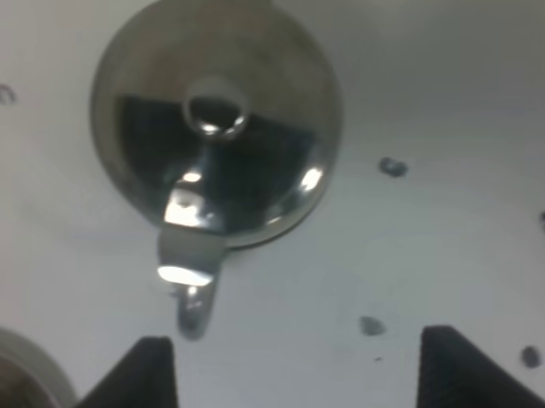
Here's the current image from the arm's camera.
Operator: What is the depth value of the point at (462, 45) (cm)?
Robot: 27.2
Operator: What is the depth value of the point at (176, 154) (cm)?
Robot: 16.8
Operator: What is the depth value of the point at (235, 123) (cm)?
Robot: 16.4
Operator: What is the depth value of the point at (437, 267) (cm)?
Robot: 26.7
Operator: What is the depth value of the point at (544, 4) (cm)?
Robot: 27.4
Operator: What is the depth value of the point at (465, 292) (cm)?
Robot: 26.8
